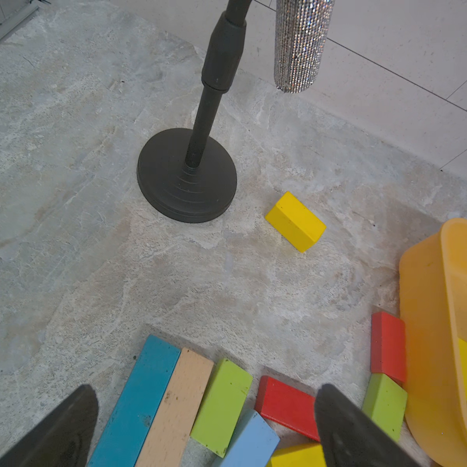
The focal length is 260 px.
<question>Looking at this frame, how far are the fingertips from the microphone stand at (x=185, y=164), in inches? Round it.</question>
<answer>9 inches</answer>
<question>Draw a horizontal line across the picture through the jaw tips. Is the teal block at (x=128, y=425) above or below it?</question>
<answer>below</answer>
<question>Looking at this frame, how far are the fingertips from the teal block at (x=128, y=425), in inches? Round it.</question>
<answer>5 inches</answer>
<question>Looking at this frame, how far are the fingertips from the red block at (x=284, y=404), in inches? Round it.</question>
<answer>6 inches</answer>
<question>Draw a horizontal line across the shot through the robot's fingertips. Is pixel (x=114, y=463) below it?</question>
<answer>yes</answer>
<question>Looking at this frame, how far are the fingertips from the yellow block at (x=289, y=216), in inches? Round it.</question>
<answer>8 inches</answer>
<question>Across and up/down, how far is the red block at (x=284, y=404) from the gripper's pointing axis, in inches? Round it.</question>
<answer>right by 2 inches and down by 5 inches</answer>
